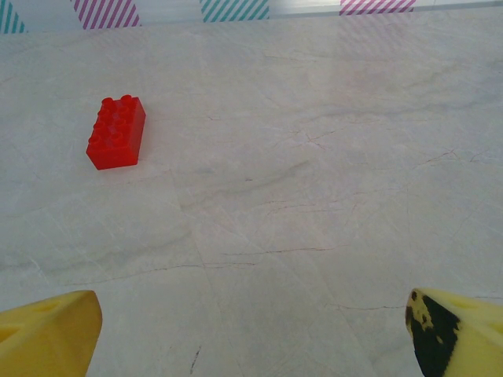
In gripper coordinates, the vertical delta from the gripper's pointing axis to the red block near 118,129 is 1.0cm up.
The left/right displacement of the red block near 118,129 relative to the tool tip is 10.1cm to the left.
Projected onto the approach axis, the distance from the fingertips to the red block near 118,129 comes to 16.2cm.
